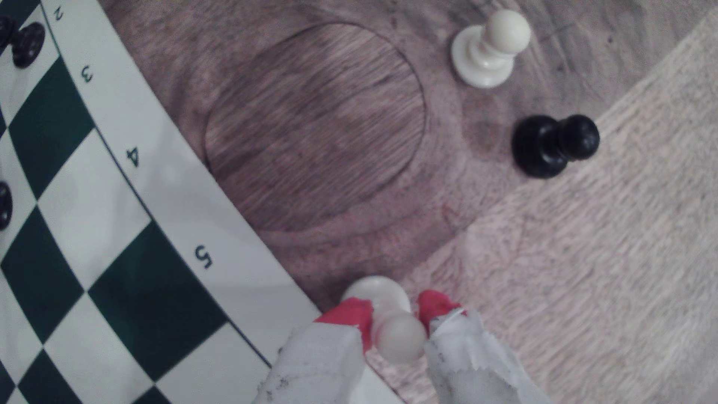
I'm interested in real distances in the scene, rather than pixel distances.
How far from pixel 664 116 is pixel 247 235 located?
0.477 feet

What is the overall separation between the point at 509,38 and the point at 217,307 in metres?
0.104

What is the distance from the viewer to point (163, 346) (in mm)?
119

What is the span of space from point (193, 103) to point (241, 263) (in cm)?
4.8

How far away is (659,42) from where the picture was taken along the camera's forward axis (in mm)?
132

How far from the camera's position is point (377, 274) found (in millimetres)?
125

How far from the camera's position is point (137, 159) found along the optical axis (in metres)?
0.117

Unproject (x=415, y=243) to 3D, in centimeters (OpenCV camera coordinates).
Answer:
(1.0, 0.9, 12.6)

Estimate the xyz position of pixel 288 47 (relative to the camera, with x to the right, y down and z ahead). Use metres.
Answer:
(-0.025, -0.046, 0.121)

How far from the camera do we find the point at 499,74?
0.122 meters

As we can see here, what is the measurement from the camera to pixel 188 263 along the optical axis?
0.391 feet

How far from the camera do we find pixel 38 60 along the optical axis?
111mm

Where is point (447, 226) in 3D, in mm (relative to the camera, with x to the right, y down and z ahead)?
(19, 4, 126)

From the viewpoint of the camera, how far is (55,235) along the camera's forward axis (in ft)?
0.375

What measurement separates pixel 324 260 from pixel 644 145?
0.367 feet

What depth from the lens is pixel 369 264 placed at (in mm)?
125

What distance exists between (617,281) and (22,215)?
20.5cm

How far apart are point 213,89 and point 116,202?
1.76 inches
